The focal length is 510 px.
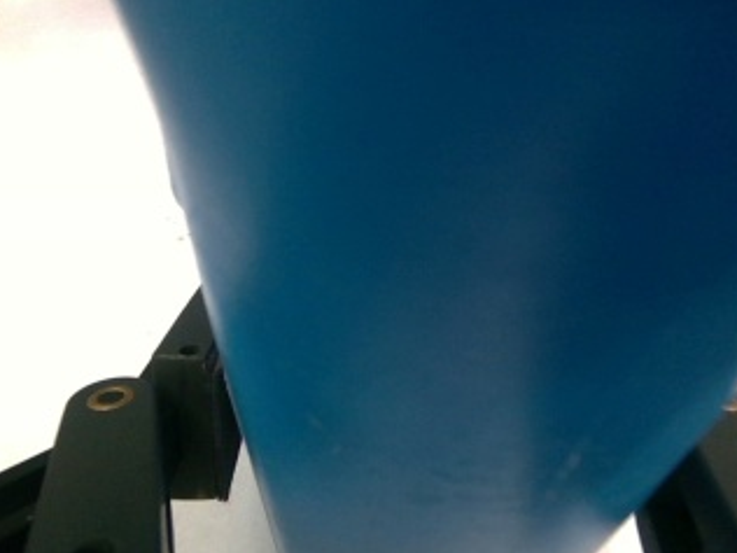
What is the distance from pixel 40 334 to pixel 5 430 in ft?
0.122

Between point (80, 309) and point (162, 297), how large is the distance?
0.031 metres

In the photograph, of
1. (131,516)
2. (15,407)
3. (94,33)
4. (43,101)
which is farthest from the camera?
(94,33)

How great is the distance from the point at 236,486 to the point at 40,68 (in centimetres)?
30.1

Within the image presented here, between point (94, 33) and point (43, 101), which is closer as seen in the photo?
point (43, 101)

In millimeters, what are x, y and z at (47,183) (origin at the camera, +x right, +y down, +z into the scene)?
(-156, -45, 233)

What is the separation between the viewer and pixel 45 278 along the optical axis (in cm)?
19.4

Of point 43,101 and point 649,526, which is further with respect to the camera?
point 43,101

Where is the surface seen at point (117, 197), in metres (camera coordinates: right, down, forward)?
(-0.118, -0.037, 0.230)

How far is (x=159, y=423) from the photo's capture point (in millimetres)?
70

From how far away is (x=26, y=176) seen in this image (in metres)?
0.236

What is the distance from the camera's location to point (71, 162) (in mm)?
244

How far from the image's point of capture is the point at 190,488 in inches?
3.20

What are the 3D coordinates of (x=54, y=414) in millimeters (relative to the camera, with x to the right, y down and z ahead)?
(-103, 45, 158)

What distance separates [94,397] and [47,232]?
176 mm

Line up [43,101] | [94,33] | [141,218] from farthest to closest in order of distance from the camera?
[94,33] → [43,101] → [141,218]

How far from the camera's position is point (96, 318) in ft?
0.602

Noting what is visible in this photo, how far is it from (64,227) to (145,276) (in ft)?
0.171

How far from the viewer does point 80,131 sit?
0.861ft

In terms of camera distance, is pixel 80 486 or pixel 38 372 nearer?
pixel 80 486

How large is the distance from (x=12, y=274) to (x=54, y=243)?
21 millimetres

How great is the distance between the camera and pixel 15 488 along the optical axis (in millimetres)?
65

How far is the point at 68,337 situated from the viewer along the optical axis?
177 mm
